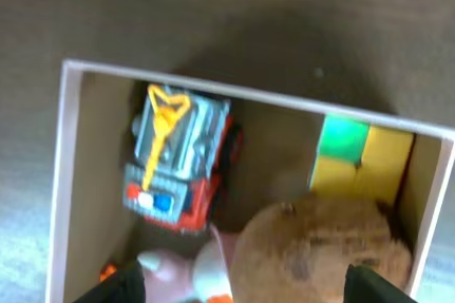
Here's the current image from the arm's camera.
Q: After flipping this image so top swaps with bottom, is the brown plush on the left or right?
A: right
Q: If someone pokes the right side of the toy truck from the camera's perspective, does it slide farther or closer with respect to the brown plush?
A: farther
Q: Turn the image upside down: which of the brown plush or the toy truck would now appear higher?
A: the brown plush
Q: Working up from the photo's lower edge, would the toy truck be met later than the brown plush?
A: yes
